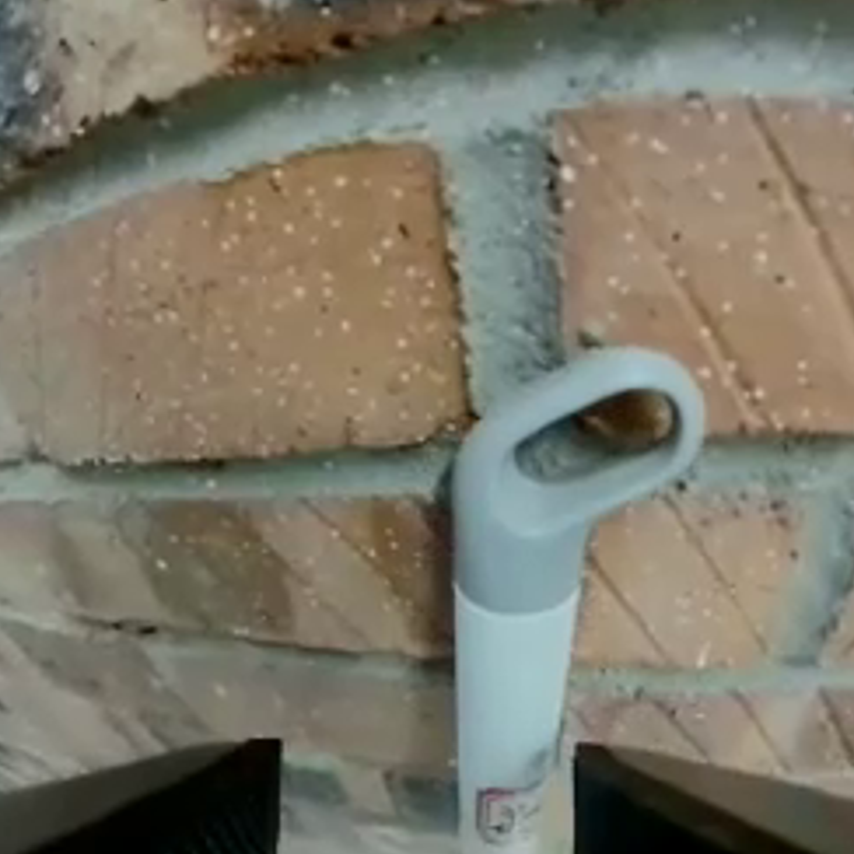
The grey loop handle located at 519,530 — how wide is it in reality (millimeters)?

21 millimeters

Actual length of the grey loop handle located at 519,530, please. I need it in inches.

2 inches

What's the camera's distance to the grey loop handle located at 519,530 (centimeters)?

7 centimeters

